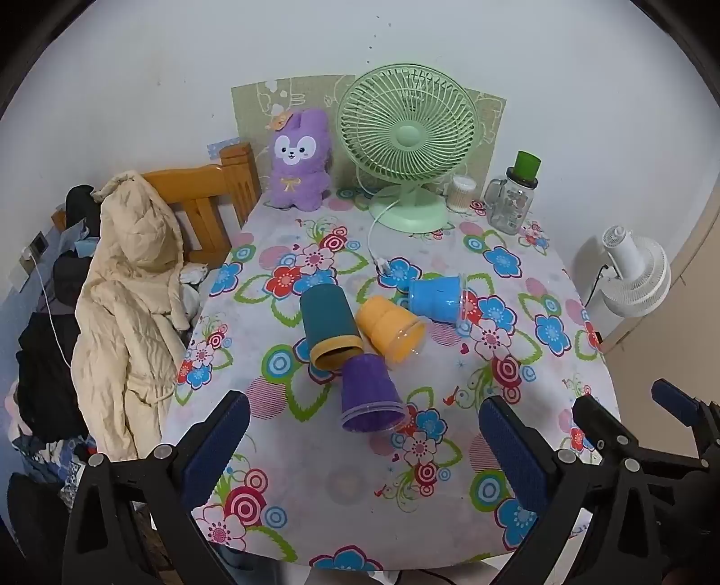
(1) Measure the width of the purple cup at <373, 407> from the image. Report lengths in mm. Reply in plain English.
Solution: Close to 59 mm.
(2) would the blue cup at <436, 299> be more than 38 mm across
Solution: Yes
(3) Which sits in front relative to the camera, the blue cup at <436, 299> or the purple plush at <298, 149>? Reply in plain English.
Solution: Pretty sure it's the blue cup.
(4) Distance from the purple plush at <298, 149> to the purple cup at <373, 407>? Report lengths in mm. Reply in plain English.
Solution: 496 mm or so.
